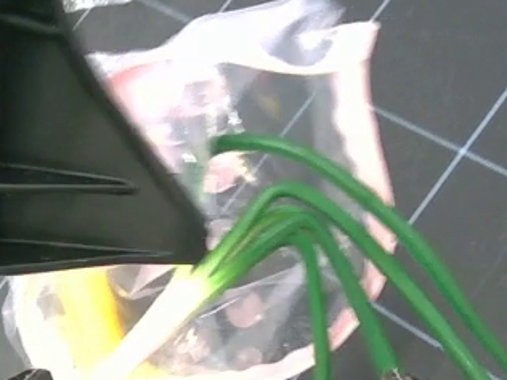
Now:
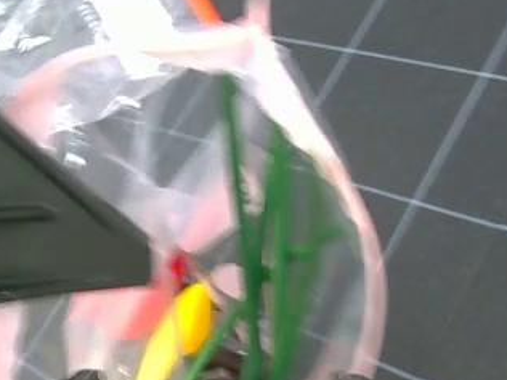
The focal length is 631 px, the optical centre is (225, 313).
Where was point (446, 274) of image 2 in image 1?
[484, 236]
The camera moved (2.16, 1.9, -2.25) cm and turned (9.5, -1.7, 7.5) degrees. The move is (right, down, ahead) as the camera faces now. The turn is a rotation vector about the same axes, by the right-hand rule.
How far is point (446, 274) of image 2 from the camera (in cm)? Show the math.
Same point in image 1: (484, 236)
Lens distortion: small
Corrected for the turn = (484, 236) rotated by (-9.5, 1.7, -7.5) degrees = (498, 306)
Disparity in x = 498 − 446 = 52 px
Pixels from centre = 498 − 225 = 273 px
Depth = (focal length × move right − pixels from centre × move ahead) ÷ disparity = (631 × 2.16 − 273 × (-2.25)) ÷ 52 = (1362.96 − (-614.25)) ÷ 52 = 1977.21 ÷ 52 = 38.0 cm
